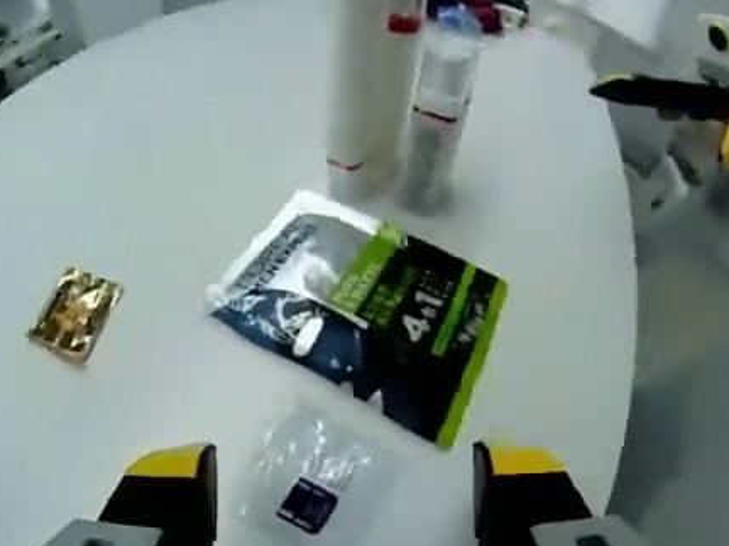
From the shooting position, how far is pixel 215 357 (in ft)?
0.57

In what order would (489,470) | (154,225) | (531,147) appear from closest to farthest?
(489,470) → (154,225) → (531,147)

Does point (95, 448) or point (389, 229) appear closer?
point (95, 448)

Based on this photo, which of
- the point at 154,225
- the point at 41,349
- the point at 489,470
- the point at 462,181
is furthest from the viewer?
the point at 462,181

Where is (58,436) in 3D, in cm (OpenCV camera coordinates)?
(-16.8, 8.9, 12.7)

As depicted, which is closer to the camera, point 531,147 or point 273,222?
point 273,222

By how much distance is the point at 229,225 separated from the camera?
0.23 m

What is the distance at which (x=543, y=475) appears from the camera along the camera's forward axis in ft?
0.25

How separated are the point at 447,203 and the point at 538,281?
93 mm

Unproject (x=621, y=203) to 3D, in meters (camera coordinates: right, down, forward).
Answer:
(0.301, -0.085, 0.333)

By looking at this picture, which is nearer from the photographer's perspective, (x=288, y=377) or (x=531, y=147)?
(x=288, y=377)

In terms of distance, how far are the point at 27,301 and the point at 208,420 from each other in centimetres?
17.5

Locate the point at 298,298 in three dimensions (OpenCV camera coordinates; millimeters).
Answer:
(-37, 14, 200)

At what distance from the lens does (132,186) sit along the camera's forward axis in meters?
0.25

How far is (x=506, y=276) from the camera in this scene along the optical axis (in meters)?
0.24

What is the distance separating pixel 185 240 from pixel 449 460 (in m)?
0.21

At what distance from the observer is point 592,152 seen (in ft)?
1.30

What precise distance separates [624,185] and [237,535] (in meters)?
0.52

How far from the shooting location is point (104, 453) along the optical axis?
13.0cm

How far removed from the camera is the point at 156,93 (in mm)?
363

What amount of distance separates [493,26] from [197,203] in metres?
0.93

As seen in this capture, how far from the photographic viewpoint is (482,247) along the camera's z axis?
0.825 feet

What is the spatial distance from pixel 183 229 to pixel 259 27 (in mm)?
578
